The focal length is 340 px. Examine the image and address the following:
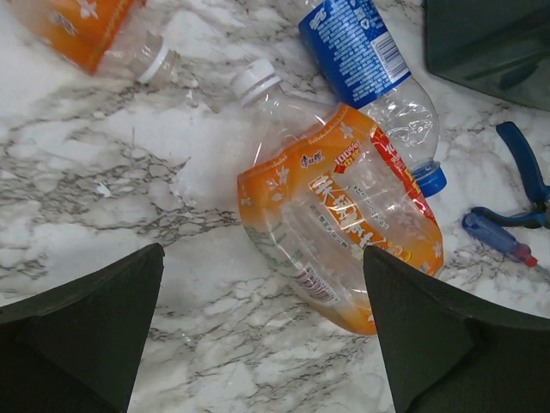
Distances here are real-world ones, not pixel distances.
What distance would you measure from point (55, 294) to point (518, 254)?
431 millimetres

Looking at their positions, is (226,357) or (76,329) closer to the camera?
(76,329)

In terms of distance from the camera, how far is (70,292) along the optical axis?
9.2cm

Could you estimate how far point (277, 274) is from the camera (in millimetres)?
260

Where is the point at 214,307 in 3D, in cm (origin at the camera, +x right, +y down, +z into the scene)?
(-4.5, 6.8, 23.7)

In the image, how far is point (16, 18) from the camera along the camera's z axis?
7.51 inches

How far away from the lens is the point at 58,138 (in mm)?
198

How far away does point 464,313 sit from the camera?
2.92 inches

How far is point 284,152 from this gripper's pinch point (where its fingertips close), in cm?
8.1

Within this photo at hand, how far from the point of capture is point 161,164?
0.734ft

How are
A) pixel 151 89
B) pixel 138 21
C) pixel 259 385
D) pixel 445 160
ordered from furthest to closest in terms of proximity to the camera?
pixel 445 160 > pixel 259 385 > pixel 151 89 > pixel 138 21

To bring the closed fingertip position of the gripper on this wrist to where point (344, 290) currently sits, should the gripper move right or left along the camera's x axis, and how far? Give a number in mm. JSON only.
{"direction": "right", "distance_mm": 49}

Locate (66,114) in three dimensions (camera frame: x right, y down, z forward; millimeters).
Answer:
(-127, -57, 200)

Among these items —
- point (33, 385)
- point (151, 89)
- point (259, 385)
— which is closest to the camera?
point (33, 385)

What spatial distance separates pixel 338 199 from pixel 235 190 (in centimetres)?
7.4

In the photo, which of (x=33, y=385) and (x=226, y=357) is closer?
(x=33, y=385)

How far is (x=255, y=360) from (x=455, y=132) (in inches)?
11.85

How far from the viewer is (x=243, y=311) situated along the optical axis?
247 mm

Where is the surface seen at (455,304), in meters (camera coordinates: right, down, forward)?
(0.044, 0.023, 0.082)

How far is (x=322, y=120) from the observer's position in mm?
220

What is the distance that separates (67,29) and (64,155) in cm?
7.0

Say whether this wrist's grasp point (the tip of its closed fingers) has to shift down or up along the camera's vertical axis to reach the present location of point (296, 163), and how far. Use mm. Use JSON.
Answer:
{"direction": "up", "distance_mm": 49}

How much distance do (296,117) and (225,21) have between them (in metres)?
0.10

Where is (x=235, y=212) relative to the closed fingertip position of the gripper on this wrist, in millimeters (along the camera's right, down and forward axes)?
(-24, -18, 97)

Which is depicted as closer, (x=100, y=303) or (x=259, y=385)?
(x=100, y=303)

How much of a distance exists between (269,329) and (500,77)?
317 mm

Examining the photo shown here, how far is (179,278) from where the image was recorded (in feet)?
0.74
